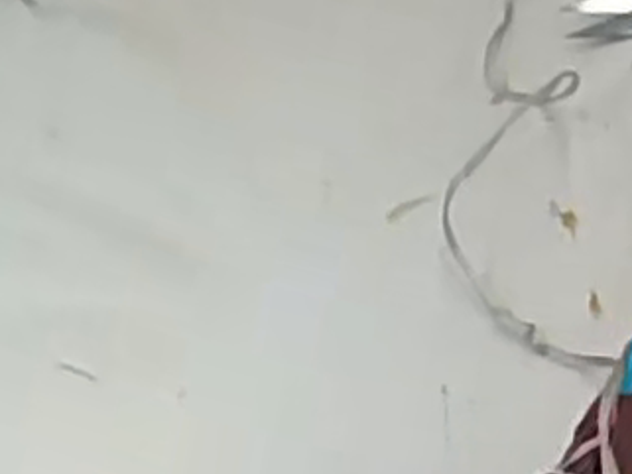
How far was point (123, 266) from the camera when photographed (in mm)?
423

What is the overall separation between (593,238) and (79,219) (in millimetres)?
169

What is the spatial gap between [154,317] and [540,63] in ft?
0.533

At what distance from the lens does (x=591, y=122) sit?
437mm

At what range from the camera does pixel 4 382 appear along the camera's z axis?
0.393 m

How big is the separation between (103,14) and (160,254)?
15.6 centimetres

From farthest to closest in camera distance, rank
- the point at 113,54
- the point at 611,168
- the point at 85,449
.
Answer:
the point at 113,54 → the point at 611,168 → the point at 85,449

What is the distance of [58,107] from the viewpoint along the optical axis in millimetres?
495

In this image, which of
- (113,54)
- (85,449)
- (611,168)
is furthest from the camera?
(113,54)

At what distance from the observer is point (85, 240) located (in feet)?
1.435

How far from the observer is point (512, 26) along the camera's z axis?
0.484 m

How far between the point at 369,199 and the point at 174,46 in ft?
0.446

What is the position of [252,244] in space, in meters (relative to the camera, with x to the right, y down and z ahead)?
(-0.020, 0.002, 0.425)

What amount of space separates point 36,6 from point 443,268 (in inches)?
9.48

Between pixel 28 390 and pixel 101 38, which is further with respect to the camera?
pixel 101 38

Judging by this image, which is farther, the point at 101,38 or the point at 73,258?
the point at 101,38

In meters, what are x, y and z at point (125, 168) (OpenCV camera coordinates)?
(-0.066, -0.024, 0.464)

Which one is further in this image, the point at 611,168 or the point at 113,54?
the point at 113,54

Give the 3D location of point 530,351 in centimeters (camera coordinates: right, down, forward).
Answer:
(6.0, 3.2, 37.0)

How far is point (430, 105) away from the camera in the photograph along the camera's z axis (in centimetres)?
46.2

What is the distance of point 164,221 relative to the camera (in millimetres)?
439

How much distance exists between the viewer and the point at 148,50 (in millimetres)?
526
